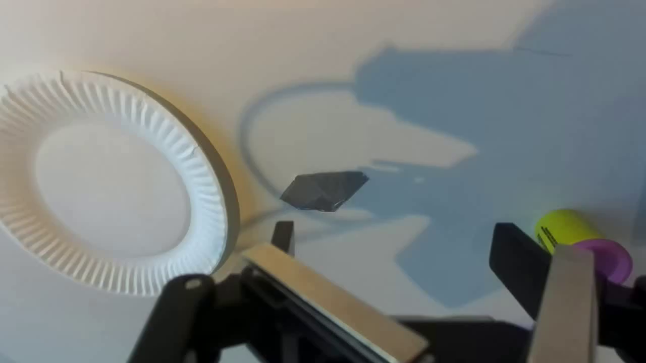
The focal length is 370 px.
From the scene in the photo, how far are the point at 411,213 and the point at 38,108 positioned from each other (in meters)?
0.314

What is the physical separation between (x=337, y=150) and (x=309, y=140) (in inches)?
0.95

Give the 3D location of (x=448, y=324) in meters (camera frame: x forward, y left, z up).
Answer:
(0.091, -0.031, -0.035)

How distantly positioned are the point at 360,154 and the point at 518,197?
133 mm

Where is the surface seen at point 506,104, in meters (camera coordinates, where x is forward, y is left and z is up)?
(0.265, -0.130, 0.057)

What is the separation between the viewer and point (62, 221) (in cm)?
35.8

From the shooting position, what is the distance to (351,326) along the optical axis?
0.079 meters

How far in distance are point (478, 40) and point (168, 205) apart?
0.938 feet

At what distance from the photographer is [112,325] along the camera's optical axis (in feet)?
1.455

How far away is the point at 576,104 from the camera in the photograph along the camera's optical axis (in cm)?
26.0

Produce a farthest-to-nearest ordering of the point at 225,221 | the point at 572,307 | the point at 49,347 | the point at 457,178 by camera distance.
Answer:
1. the point at 49,347
2. the point at 225,221
3. the point at 457,178
4. the point at 572,307

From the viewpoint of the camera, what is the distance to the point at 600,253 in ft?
0.872

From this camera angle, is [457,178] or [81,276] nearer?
[457,178]

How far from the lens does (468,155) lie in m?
0.287

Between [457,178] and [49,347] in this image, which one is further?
[49,347]

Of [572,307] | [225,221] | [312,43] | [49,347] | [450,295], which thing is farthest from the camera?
[49,347]

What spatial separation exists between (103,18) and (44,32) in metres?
0.050

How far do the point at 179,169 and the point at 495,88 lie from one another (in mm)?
255

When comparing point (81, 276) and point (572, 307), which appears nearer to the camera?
point (572, 307)

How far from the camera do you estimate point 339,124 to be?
285 millimetres

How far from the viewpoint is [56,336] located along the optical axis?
466mm

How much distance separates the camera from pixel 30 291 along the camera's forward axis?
0.425 m

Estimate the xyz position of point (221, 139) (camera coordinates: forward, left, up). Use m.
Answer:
(0.303, 0.084, 0.036)
